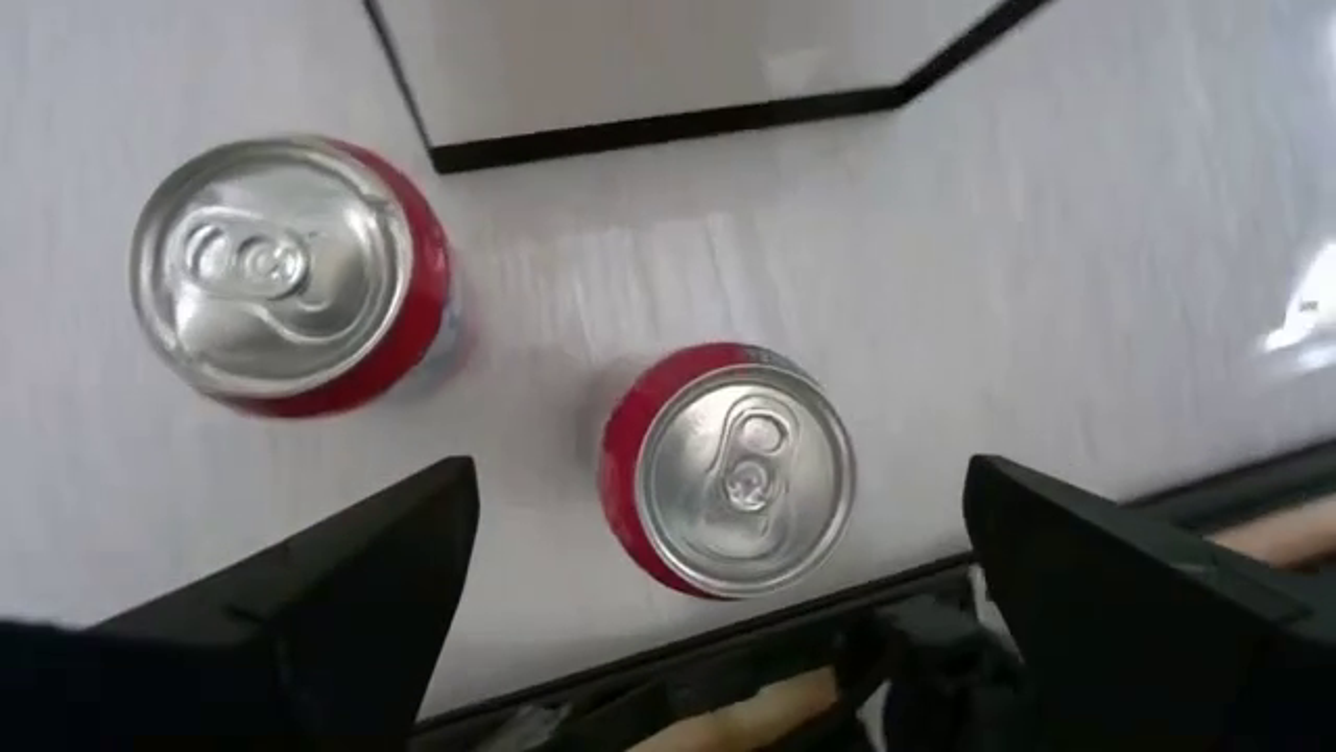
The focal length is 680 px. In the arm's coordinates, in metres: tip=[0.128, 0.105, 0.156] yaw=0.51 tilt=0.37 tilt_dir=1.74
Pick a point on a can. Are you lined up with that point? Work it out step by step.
Can: pixel (725, 452)
Where the gripper would land: (687, 457)
Gap right in the image ≈ 0.009 m
Gap up in the image ≈ 0.002 m
Image right, in the arm's axes = (cos(yaw), sin(yaw)) = (cos(0.51), sin(0.51)) = (0.873, 0.488)
Image up, in the arm's axes = (-sin(yaw), cos(yaw)) = (-0.488, 0.873)
Move = gap right · image right + gap up · image up = 0.009 · (0.873, 0.488) + 0.002 · (-0.488, 0.873) = (0.007, 0.006) m
New position = tip + move = (0.128, 0.105) + (0.007, 0.006) = (0.135, 0.111) m
Length of the move = √(0.007² + 0.006²) = 0.009 m
Lined up (within 0.02 m)? 0.009 < 0.02, so yes
